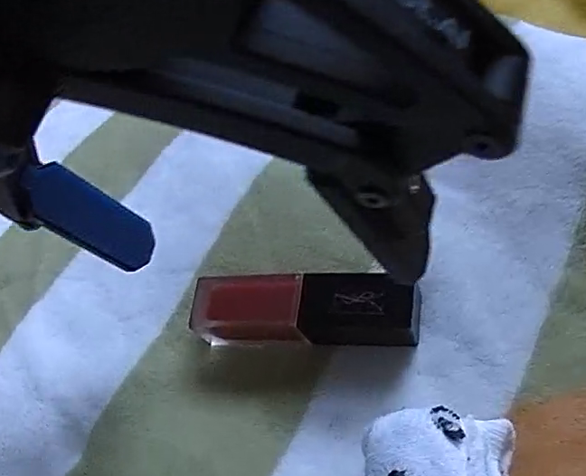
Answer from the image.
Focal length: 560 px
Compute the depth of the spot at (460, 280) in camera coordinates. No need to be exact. Approximately 0.19 m
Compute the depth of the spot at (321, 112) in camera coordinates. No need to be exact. Approximately 0.10 m
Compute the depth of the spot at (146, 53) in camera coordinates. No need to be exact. Approximately 0.08 m
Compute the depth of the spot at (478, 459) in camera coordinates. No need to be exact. Approximately 0.13 m
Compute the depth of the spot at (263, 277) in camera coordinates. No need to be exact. Approximately 0.20 m
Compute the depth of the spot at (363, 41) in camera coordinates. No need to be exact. Approximately 0.07 m
